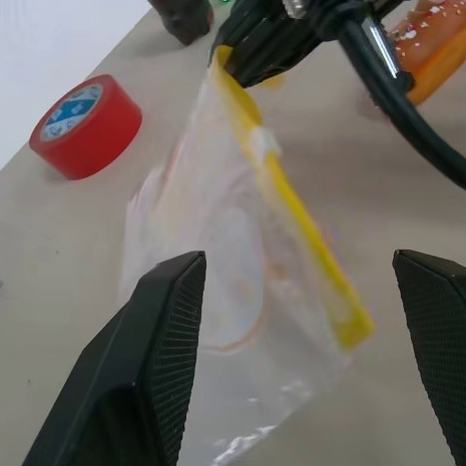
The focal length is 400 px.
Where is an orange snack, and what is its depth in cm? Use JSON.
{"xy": [433, 40], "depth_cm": 23.1}
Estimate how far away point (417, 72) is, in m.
0.232
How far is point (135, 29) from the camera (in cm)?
63.3
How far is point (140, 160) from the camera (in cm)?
38.3
